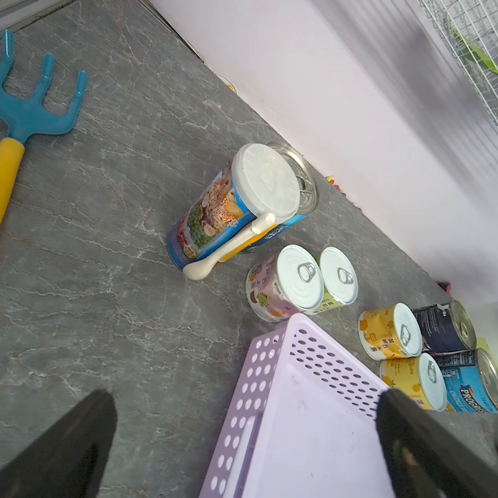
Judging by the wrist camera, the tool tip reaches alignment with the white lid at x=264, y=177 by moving up.
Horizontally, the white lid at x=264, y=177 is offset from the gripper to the right.
